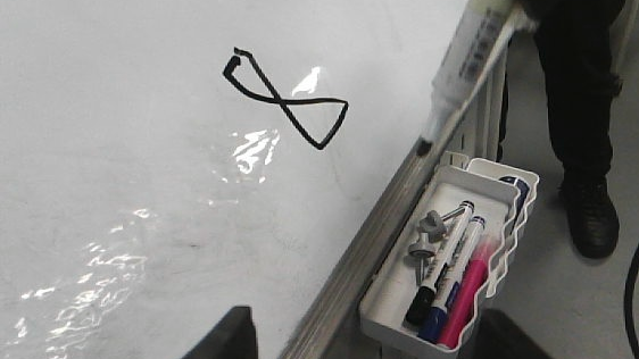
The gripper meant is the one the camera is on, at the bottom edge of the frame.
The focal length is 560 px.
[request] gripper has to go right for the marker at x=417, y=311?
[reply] Yes.
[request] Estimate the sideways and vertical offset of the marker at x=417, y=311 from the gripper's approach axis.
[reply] Move 4.9 cm to the right and 18.8 cm down.
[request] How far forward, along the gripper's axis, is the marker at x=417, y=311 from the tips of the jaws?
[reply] The marker at x=417, y=311 is 30.2 cm ahead.
